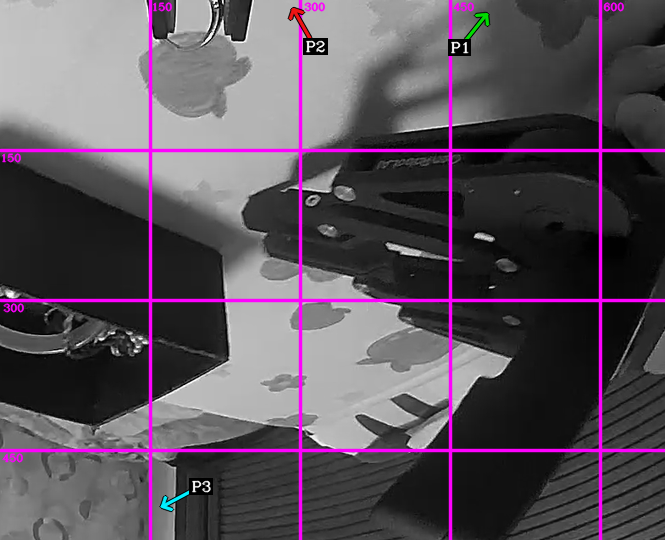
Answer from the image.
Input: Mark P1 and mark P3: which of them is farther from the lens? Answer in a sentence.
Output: When mark P1 and mark P3 are compared by camera distance, the farther is mark P3.
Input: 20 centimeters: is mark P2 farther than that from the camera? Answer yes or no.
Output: no
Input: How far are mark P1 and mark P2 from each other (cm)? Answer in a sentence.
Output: The straight-line distance between mark P1 and mark P2 is 7.1 centimeters.
